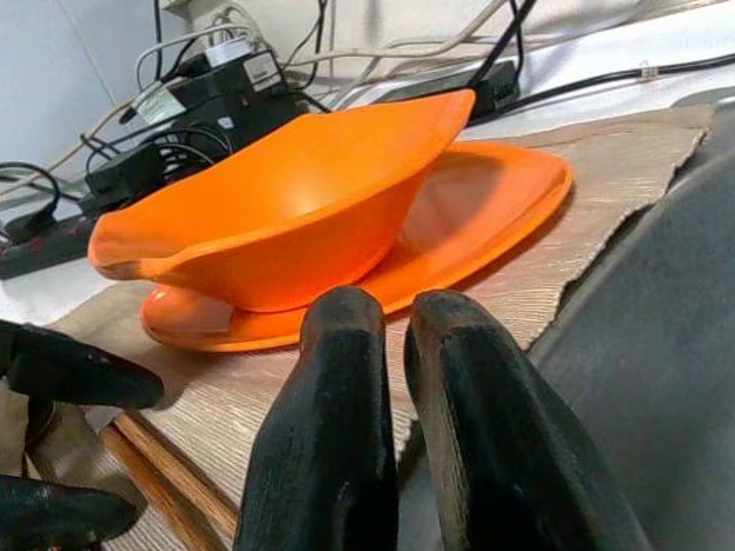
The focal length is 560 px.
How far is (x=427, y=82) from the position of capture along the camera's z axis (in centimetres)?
50.2

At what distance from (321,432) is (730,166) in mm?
265

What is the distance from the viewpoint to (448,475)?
7.3 cm

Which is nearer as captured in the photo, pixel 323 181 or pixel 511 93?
pixel 323 181

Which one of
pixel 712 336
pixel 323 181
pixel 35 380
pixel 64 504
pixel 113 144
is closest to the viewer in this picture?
pixel 64 504

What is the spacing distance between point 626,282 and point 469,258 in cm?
6.0

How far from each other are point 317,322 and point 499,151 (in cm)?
23.6

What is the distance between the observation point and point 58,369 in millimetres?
197

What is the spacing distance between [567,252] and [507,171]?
77 millimetres

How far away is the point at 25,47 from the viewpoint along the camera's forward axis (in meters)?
0.650

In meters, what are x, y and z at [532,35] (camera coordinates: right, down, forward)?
(0.133, -0.194, 0.446)

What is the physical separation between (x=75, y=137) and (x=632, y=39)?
639mm

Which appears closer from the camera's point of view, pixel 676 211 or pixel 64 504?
pixel 64 504

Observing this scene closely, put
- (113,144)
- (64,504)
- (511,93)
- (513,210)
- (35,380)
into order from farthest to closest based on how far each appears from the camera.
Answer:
(113,144)
(511,93)
(513,210)
(35,380)
(64,504)

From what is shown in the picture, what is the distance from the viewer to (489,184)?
0.892 ft

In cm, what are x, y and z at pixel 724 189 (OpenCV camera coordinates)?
(16.1, -3.9, 25.3)

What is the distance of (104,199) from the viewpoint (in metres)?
0.497

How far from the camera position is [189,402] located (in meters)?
0.207

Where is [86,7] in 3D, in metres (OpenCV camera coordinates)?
(-0.358, -0.341, 0.682)

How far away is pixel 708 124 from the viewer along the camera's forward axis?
0.875 feet

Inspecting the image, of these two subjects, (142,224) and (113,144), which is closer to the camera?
(142,224)

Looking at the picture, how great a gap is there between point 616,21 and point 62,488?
1.445 ft

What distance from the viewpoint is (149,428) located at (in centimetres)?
20.3
